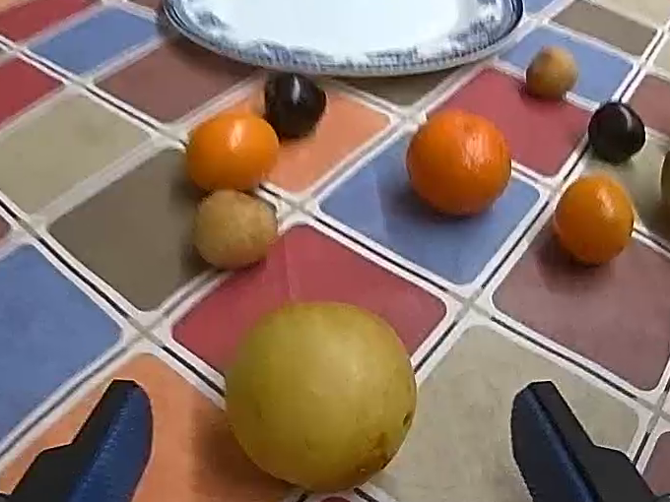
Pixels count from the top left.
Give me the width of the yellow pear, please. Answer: I'd estimate 45 millimeters.
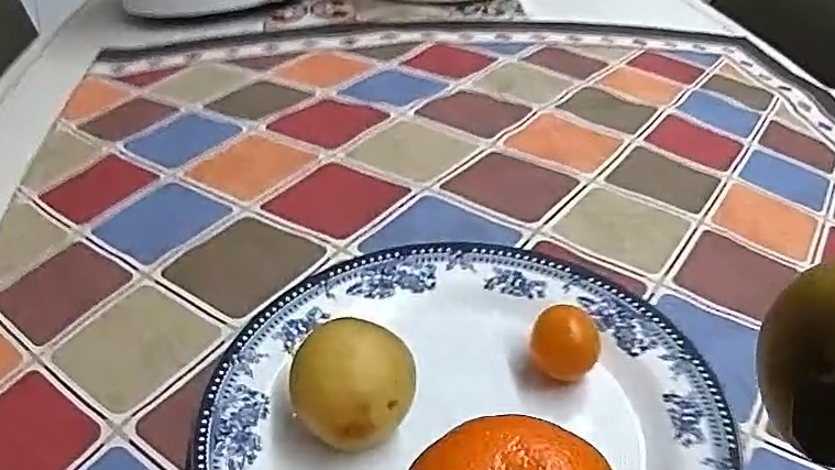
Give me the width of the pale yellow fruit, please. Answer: I'd estimate 48 millimeters.
